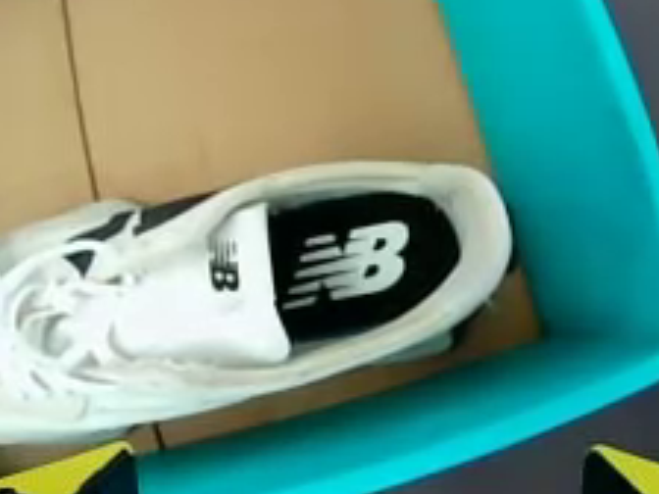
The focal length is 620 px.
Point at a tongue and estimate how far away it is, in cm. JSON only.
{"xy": [198, 304], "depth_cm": 20.3}
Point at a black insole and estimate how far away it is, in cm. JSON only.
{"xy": [357, 260], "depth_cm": 27.2}
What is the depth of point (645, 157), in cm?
19.8
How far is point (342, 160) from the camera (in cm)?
32.2
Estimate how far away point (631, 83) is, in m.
0.200
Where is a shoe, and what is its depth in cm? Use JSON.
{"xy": [107, 319], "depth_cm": 21.2}
